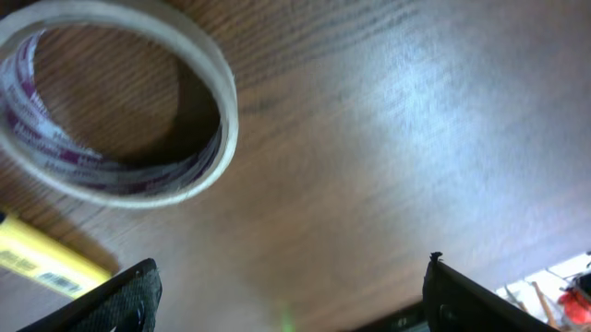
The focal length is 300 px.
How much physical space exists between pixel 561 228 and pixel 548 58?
0.22 m

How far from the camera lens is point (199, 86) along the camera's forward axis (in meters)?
0.14

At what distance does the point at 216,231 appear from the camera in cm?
20.3

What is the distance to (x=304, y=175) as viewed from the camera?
0.18m

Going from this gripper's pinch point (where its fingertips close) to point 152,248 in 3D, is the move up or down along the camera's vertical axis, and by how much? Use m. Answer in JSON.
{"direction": "down", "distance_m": 0.022}

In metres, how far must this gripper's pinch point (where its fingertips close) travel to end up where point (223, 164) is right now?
0.06

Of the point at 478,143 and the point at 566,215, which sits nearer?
the point at 478,143

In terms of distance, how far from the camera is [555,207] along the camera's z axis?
0.27 meters

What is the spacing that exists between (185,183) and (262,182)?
50 millimetres

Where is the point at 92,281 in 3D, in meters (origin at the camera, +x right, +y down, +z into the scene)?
(-0.129, 0.075, 0.191)

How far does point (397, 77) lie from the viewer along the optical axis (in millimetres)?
154

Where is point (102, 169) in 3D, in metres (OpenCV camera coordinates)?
(-0.093, 0.002, 0.145)

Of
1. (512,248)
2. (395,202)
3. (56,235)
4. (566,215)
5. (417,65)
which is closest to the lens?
(417,65)

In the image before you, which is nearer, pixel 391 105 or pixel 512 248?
pixel 391 105

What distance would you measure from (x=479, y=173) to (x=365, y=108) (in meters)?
0.12

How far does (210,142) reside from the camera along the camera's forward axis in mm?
156

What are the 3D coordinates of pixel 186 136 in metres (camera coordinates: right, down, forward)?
(-0.054, -0.015, 0.152)

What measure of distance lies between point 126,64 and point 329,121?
3.91 inches

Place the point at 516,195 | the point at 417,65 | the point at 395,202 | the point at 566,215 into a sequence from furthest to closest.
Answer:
1. the point at 566,215
2. the point at 516,195
3. the point at 395,202
4. the point at 417,65

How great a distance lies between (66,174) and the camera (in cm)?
12.9

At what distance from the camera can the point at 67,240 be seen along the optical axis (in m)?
0.18

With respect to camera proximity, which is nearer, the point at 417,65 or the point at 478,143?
the point at 417,65

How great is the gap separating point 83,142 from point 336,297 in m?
0.26

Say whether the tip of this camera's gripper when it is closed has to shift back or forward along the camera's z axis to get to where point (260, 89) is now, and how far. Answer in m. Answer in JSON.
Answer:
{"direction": "forward", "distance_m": 0.049}

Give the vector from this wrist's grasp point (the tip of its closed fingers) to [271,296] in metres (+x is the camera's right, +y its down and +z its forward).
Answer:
(-0.020, 0.085, 0.178)

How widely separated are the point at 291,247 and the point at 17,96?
18.1 centimetres

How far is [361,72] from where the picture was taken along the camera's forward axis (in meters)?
0.15
